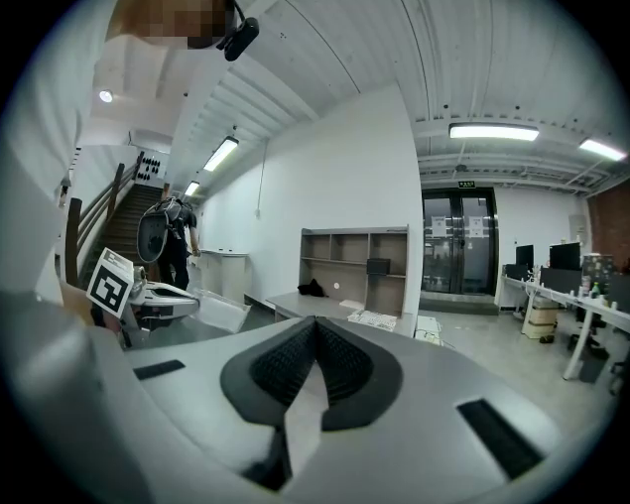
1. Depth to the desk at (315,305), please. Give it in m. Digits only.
1.13
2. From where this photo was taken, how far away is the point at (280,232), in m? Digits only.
1.77
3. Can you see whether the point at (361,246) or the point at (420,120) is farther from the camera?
point at (420,120)
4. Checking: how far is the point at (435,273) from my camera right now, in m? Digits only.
2.97
